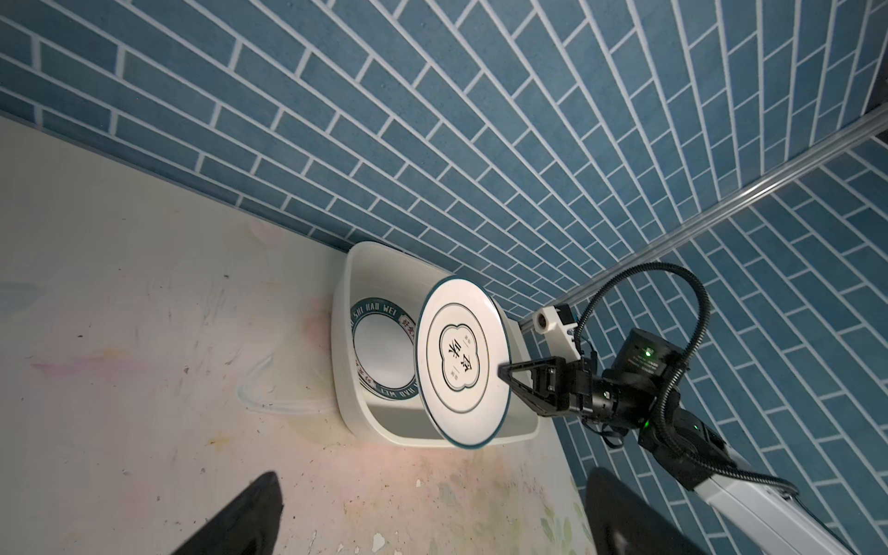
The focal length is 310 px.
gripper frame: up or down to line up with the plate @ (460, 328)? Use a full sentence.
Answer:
Go down.
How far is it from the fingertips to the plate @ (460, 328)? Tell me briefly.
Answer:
Distance from the fingertips to the plate @ (460, 328): 283 mm.
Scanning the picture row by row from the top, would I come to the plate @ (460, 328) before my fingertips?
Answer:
Yes.
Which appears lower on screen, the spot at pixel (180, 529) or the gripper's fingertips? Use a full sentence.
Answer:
The spot at pixel (180, 529) is lower in the image.
